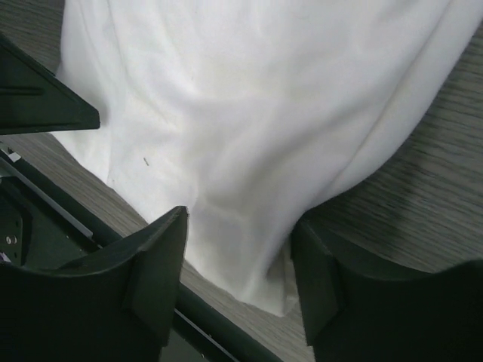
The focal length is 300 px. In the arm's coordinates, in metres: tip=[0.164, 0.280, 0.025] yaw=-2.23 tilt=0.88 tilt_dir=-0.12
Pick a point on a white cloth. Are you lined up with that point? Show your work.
White cloth: at (247, 109)
Where the gripper would land if lowered straight down: (237, 216)
Error right in the image ≈ 0.007 m
Error up in the image ≈ 0.052 m
Image right, in the arm's axes = (cos(yaw), sin(yaw)) = (cos(-2.23), sin(-2.23)) = (-0.612, -0.790)
Image up, in the arm's axes = (-sin(yaw), cos(yaw)) = (0.790, -0.612)
Move = error right · image right + error up · image up = 0.007 · (-0.612, -0.790) + 0.052 · (0.790, -0.612) = (0.037, -0.037) m
Goal = tip + move = (0.164, 0.280) + (0.037, -0.037) = (0.201, 0.243) m
Distance to move = √(0.037² + (-0.037)²) = 0.052 m
Lined up (within 0.02 m)? 0.052 ≥ 0.02, so no
